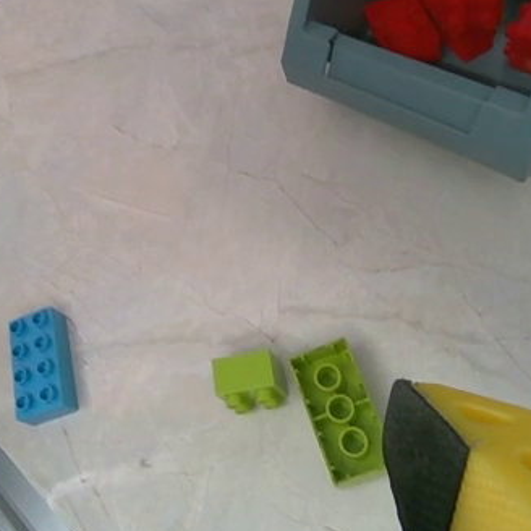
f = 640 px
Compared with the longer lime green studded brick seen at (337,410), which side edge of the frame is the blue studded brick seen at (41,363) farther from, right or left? Right.
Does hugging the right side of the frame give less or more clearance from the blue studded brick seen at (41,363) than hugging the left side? More.
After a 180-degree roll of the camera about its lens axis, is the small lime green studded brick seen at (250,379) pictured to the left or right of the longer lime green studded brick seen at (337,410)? Right.
